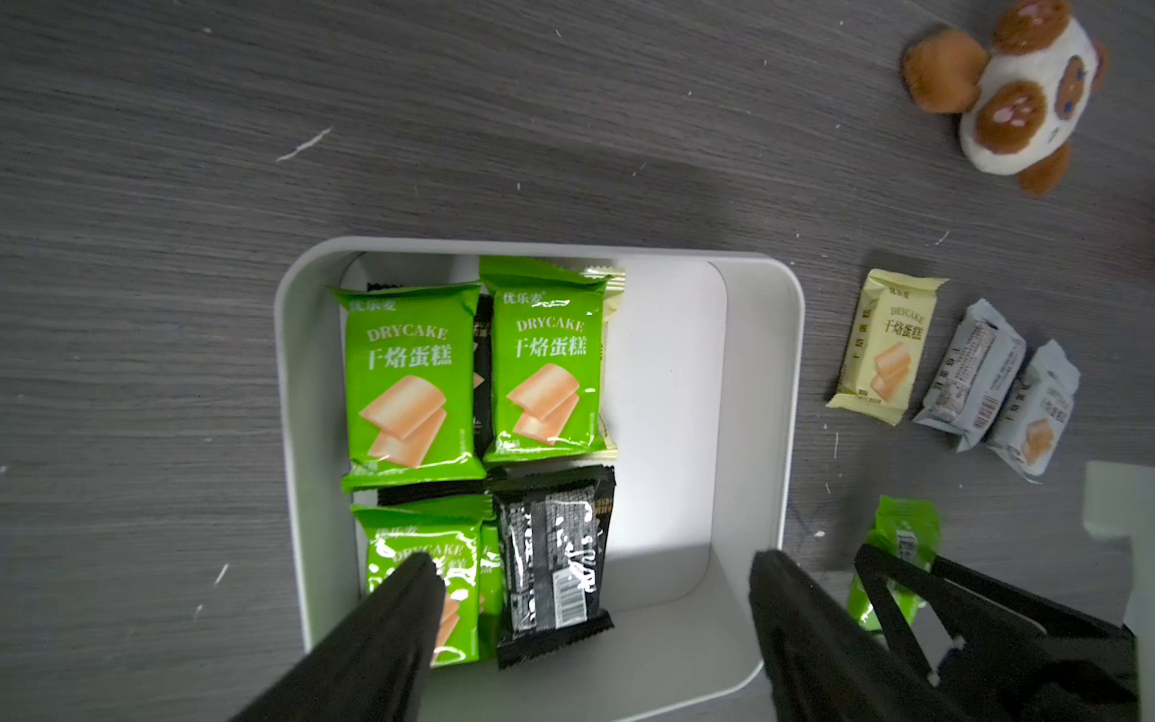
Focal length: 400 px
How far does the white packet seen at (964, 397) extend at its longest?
That's around 3.1 inches.
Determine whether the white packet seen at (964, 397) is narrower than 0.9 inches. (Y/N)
N
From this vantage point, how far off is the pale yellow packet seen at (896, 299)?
Close to 9.1 inches.
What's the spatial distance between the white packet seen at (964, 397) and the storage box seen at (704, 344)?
Estimated: 7.3 inches.
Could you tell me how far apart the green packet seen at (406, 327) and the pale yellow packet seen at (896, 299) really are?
Estimated: 10.2 inches.
